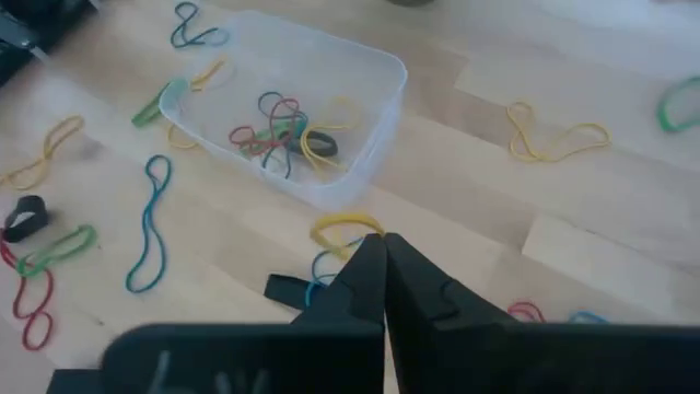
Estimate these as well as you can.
What's the distance to pixel (116, 257) from the camera position? Reply in plain English.
=> 34.8 cm from the camera.
How far does the camera sit from pixel (502, 238)? Reply in plain English.
=> Somewhere near 31.0 cm.
Checking: how far is pixel (678, 247) from my camera right now? Reply in plain English.
=> It's 28.8 cm away.
